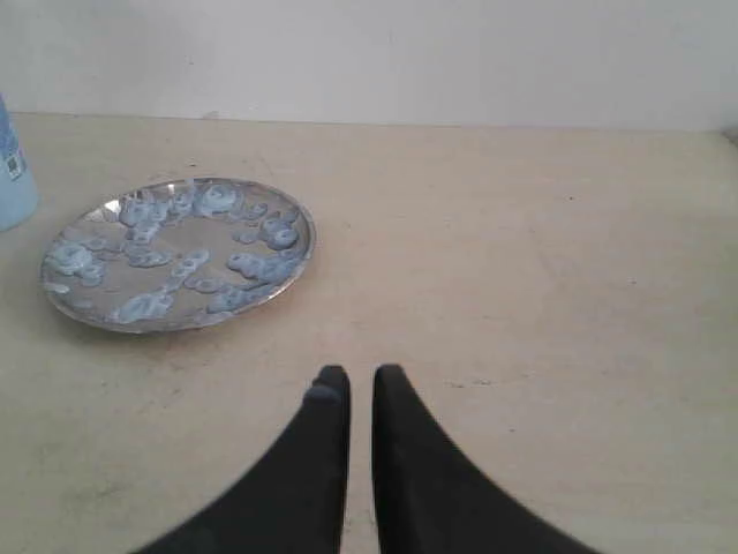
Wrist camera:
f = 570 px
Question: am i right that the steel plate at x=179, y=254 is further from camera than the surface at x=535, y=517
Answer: Yes.

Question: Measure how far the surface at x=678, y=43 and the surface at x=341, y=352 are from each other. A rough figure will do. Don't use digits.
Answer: Forty-eight centimetres.

